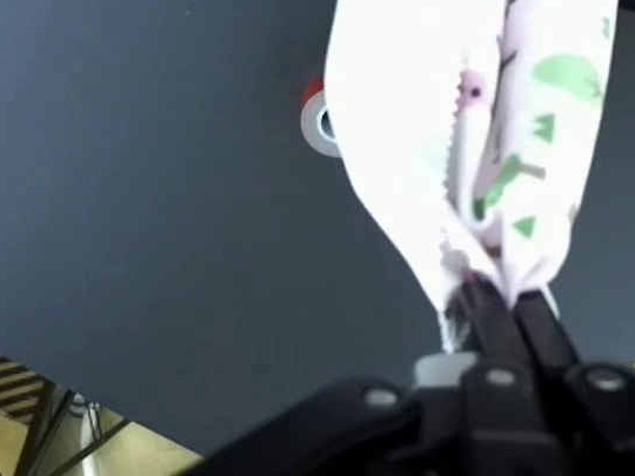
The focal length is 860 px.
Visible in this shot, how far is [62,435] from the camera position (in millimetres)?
1631

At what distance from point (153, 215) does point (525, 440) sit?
21.16 inches

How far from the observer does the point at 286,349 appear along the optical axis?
27.63 inches

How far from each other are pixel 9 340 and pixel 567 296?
1.443 feet

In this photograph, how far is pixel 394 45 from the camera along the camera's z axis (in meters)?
0.17

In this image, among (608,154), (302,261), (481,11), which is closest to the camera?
(481,11)

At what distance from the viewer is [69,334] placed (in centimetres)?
68.6

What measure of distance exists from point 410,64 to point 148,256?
49.9 cm

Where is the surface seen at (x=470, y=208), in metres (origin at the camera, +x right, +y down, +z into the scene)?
(0.031, -0.006, 0.170)

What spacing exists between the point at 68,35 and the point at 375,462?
1.575 ft

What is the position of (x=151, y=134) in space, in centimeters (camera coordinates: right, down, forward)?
(-11.1, -6.9, 58.2)

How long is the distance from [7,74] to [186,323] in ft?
0.76

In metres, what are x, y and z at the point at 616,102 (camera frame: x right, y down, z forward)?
(0.201, -0.091, 0.573)

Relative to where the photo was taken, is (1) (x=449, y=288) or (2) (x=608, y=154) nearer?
(1) (x=449, y=288)

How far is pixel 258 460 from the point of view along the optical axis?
0.349ft

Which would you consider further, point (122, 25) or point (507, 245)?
point (122, 25)

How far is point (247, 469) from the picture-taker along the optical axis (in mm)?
105

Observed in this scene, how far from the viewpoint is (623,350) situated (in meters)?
0.71

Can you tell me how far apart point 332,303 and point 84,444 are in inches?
44.51

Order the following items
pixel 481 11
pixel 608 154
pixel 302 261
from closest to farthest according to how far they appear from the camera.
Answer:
pixel 481 11 → pixel 608 154 → pixel 302 261

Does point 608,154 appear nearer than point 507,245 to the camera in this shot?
No

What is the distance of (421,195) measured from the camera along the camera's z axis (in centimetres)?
16.9

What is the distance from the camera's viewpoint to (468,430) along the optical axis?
109mm
